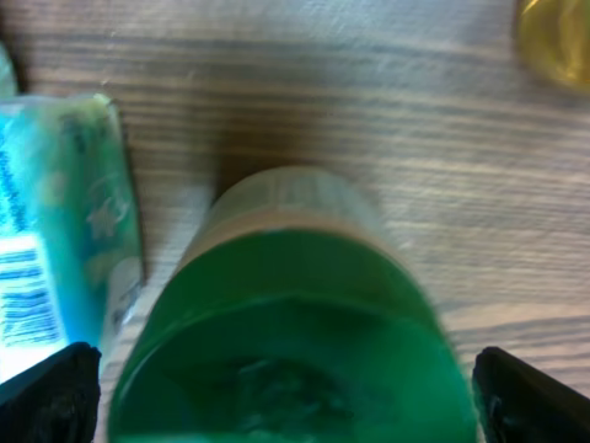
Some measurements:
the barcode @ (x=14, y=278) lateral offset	6.5 cm left.
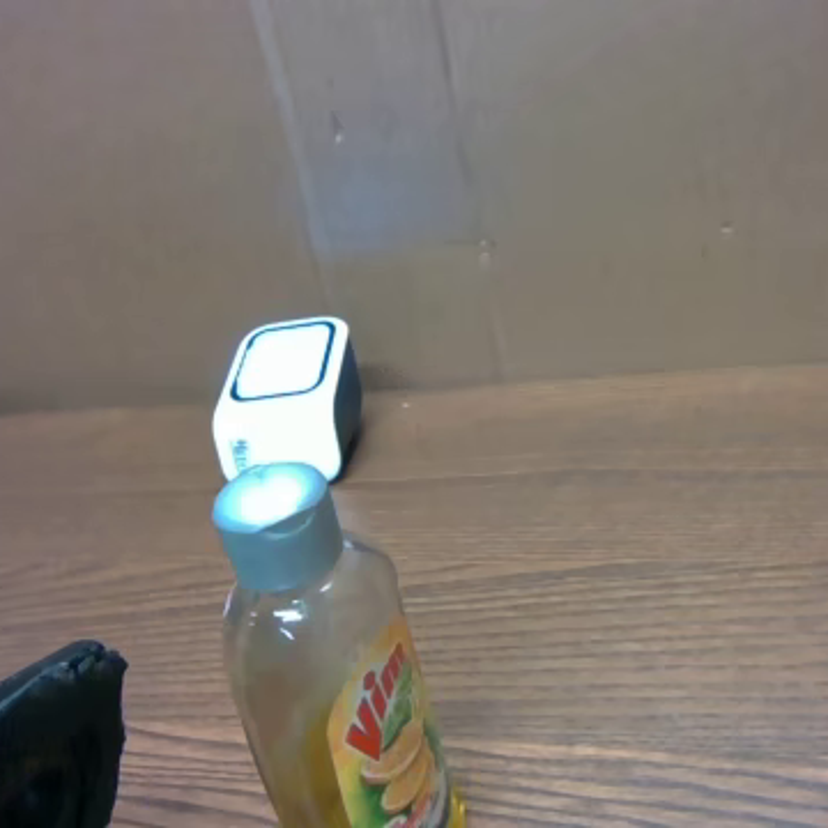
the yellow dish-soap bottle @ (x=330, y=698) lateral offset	5.2 cm left.
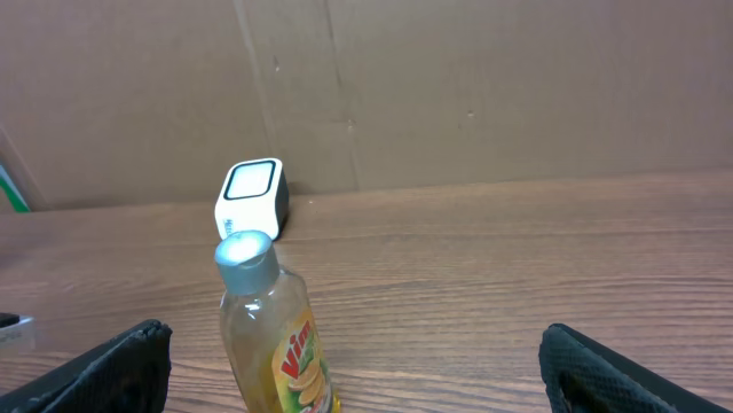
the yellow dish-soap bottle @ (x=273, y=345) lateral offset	5.2 cm left.
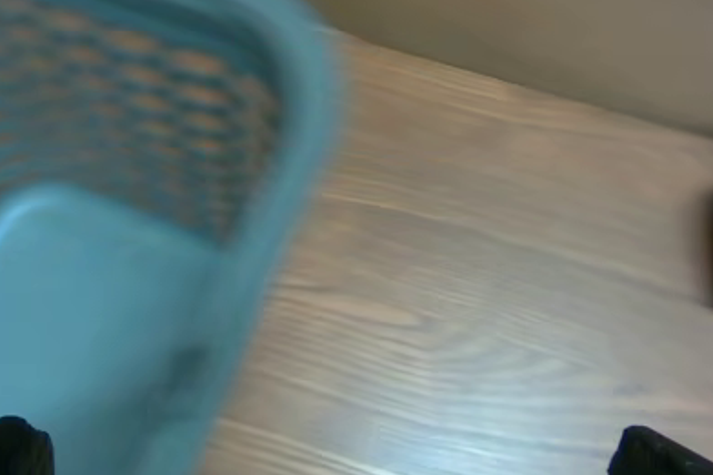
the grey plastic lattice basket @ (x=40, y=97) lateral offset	17.7 cm left.
